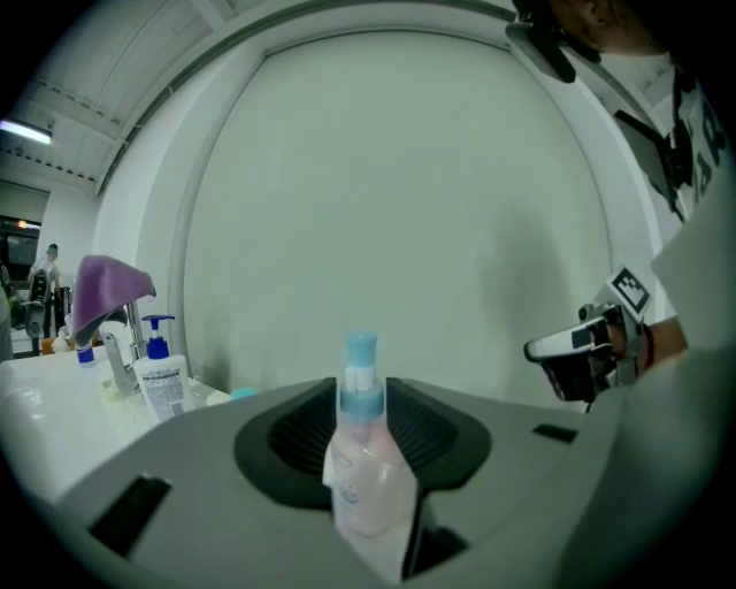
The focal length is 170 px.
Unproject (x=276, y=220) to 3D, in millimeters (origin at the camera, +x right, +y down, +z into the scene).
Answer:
(-227, -192, 394)

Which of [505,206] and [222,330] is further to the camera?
[222,330]

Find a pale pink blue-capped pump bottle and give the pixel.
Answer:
[369, 483]

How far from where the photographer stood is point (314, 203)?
0.385 meters

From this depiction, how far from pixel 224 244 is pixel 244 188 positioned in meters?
0.179

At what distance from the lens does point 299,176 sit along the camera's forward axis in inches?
15.34

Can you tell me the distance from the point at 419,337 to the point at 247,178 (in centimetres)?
65.0

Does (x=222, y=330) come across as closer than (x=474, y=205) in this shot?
No

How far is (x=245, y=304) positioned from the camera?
40.0 centimetres

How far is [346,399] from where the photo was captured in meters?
0.105

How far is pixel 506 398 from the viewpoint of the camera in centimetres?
34.0

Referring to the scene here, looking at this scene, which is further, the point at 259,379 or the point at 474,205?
the point at 259,379

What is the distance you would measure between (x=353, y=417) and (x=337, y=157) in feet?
1.733

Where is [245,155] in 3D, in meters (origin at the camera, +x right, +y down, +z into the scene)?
(-0.395, -0.460, 0.409)

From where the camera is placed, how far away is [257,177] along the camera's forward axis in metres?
0.402

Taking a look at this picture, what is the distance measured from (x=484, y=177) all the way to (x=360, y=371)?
1.718ft

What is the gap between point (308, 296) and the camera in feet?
1.265

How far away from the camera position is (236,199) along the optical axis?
0.408 m
